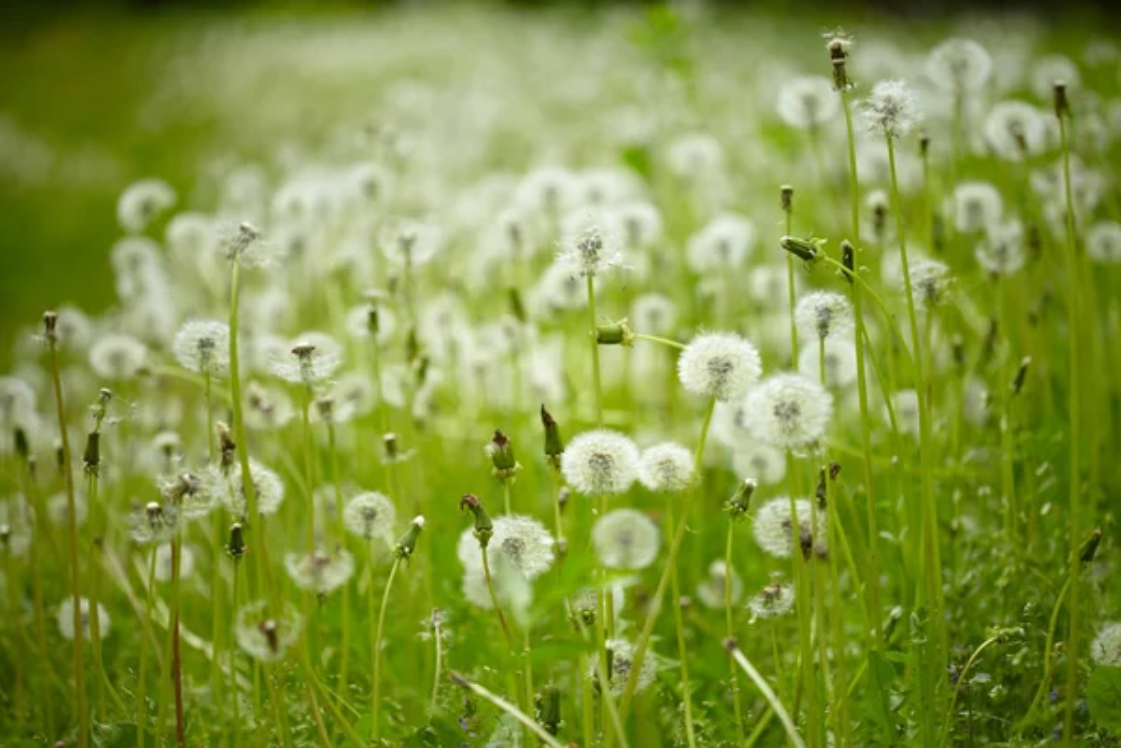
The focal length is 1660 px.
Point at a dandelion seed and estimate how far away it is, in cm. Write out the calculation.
Pixel: (718, 365)
Edges: (679, 369), (759, 363)
Size in the image = sqrt((759 - 679)^2 + (369 - 363)^2) = 80 px
Physical size ≈ 4.2 cm
Distance = focal length * physical size / size in the image = 1660 * 4.2 / 80 = 87.2 cm
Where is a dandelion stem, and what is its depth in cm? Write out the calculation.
Pixel: (378, 644)
Edges: (374, 741), (395, 556)
Size in the image = sqrt((395 - 374)^2 + (741 - 556)^2) = 186 px
Physical size ≈ 9.6 cm
Distance = focal length * physical size / size in the image = 1660 * 9.6 / 186 = 85.7 cm
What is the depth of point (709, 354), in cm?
86.6
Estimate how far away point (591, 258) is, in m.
0.894
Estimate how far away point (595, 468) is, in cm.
88.6
